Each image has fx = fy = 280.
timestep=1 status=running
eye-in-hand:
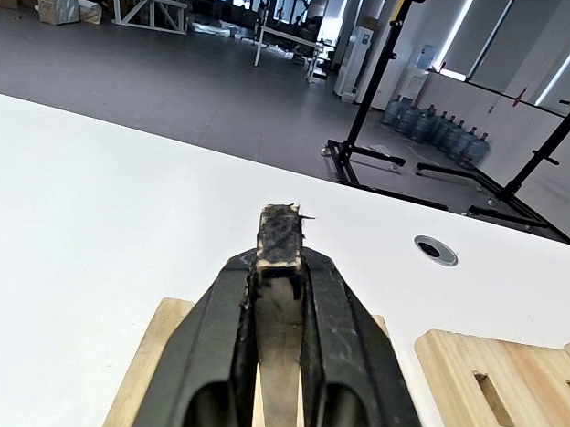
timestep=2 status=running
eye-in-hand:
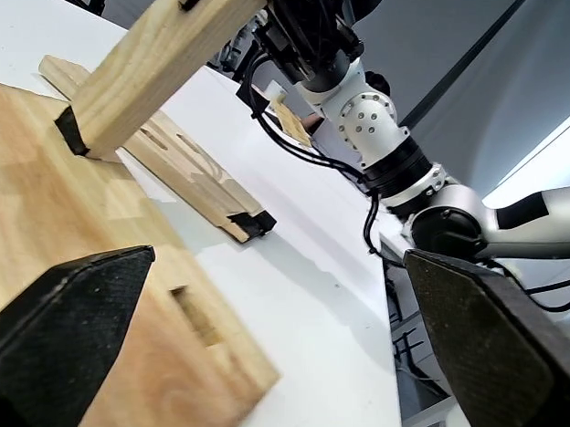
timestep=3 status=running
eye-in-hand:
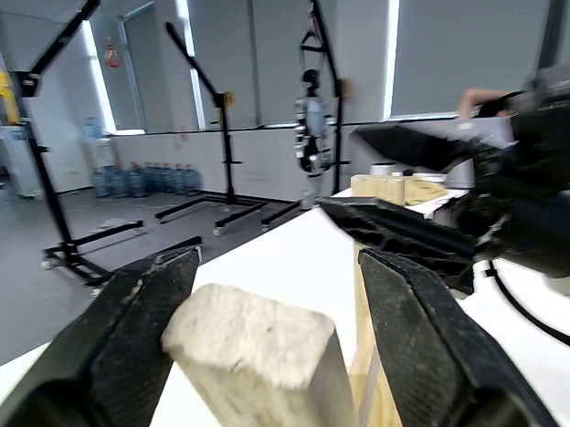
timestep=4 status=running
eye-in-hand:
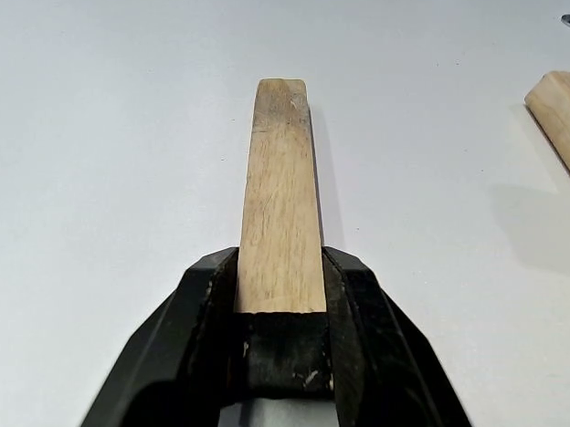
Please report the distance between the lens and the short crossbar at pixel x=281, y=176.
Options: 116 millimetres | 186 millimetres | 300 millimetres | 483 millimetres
116 millimetres
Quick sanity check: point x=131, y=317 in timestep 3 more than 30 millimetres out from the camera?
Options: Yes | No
Yes
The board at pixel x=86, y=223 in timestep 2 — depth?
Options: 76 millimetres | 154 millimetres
154 millimetres
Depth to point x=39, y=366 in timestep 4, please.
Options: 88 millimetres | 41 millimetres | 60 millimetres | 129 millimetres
88 millimetres
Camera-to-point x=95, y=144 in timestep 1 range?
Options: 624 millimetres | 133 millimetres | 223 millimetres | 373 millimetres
373 millimetres
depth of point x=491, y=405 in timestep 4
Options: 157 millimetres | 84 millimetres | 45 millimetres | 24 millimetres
84 millimetres
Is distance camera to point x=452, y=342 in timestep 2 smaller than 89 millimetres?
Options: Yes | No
Yes
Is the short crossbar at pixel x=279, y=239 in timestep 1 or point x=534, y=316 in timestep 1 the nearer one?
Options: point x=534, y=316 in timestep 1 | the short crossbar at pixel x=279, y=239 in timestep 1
the short crossbar at pixel x=279, y=239 in timestep 1
